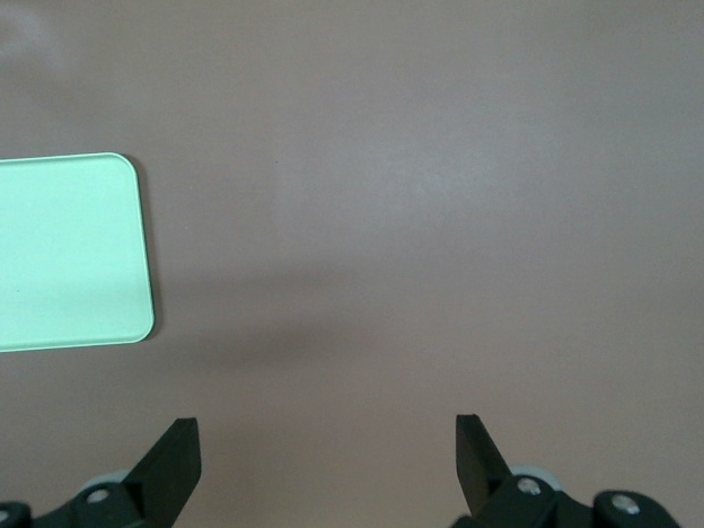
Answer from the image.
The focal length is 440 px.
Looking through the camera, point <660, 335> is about 624 mm away.
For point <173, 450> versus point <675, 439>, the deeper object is point <675, 439>.
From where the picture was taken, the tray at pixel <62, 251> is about 614 mm away.
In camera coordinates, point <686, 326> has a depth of 622 mm.
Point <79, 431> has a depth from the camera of 649 mm.
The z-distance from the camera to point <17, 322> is 625 mm.
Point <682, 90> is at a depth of 583 mm.
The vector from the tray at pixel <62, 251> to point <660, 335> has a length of 864 mm.
